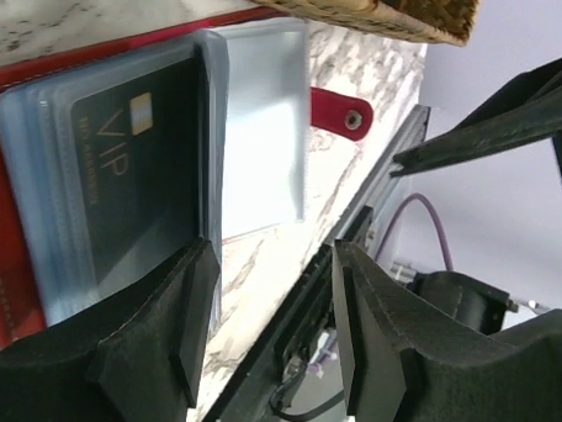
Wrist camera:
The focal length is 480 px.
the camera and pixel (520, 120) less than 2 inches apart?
no
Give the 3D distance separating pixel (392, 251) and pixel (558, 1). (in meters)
0.400 meters
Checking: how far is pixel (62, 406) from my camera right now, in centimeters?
5.9 centimeters
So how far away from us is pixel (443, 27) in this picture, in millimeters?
360 millimeters
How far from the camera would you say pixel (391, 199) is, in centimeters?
60.3 centimeters
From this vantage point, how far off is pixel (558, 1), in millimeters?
485 millimeters
